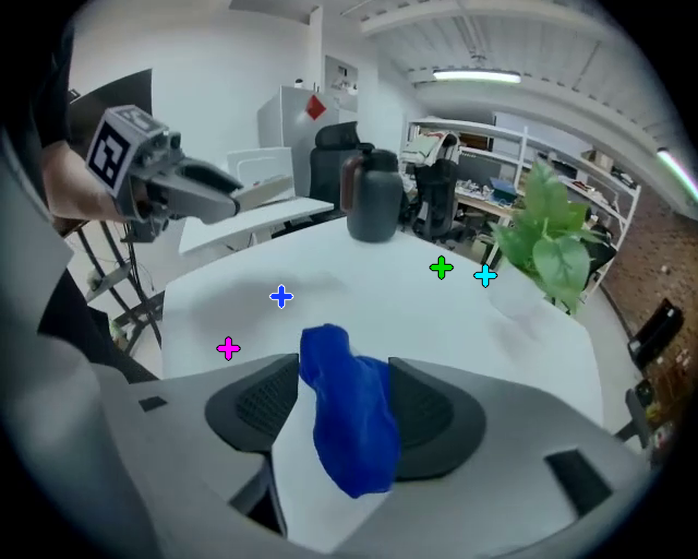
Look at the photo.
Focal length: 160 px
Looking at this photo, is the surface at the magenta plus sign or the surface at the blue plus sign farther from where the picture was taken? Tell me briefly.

That's the surface at the blue plus sign.

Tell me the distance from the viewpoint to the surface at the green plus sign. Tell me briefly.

Roughly 32.2 cm.

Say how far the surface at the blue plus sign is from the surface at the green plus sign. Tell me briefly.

~31.9 cm

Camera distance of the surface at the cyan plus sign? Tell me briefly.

It's roughly 30.2 cm from the lens.

